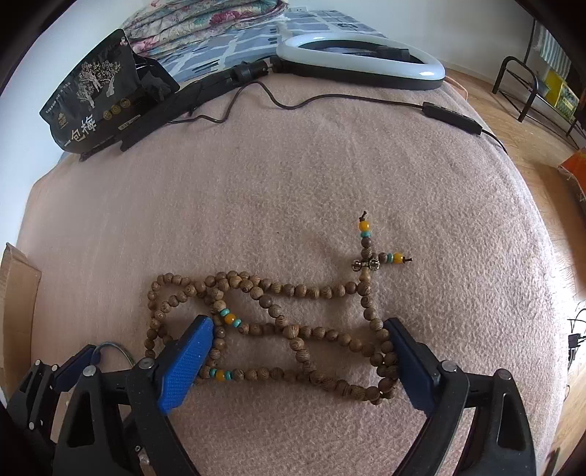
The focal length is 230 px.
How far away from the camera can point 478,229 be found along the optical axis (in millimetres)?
117

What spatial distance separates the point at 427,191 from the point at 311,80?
18.9cm

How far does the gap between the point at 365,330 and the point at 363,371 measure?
21mm

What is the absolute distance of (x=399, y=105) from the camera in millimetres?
175

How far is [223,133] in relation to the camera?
18.1 cm

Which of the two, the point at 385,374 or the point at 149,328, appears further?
the point at 149,328

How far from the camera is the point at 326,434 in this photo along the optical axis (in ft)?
0.287

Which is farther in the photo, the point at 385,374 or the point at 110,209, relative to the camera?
the point at 110,209

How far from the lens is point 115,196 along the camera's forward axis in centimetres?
17.5

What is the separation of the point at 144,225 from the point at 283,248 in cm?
11.9

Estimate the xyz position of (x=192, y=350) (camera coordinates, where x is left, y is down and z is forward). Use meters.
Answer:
(0.043, 0.040, 0.082)

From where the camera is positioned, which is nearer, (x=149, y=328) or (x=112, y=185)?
(x=149, y=328)

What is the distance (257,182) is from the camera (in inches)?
5.94

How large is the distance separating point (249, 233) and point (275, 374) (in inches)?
3.25

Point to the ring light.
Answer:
[361,60]

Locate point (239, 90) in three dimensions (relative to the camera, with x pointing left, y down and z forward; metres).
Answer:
(0.065, -0.192, 0.208)

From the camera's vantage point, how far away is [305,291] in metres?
0.116

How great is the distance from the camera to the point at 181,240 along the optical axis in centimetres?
14.1

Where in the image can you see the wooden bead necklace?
(278,322)
